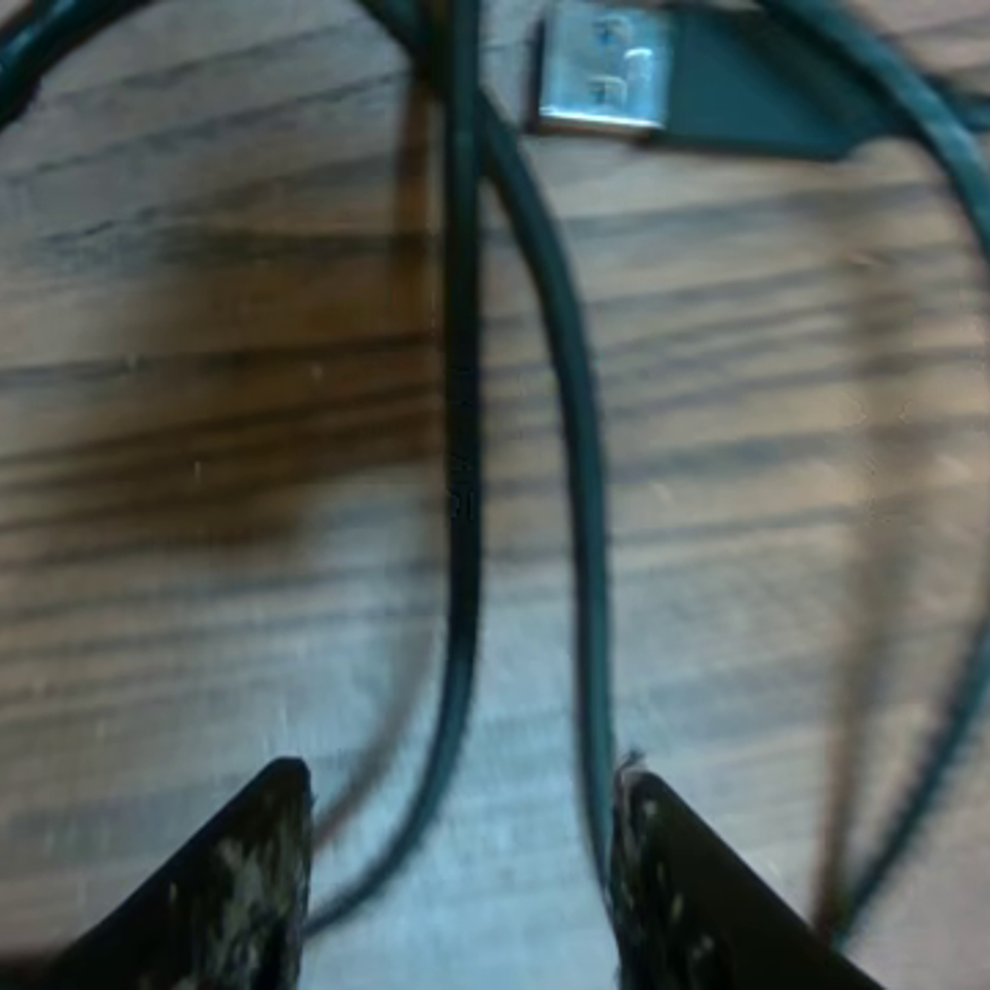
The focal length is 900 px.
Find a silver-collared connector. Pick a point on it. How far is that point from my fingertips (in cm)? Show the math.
Where the fingertips would meet: at (467, 813), depth ~ 9.5 cm
Silver-collared connector: at (603, 42), depth ~ 10.0 cm
Forward = object depth - fingertip depth = 10.0 - 9.5 = 0.5 cm
Right of the fingertips ~ 1.5 cm
Down from the fingertips ~ -8.5 cm
Straight-line distance = sqrt(forward**2 + right**2 + down**2) = sqrt(0.5**2 + 1.5**2 + (-8.5)**2) = 8.6 cm
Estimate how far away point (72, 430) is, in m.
0.108
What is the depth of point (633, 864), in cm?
8.5
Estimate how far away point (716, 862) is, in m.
0.071
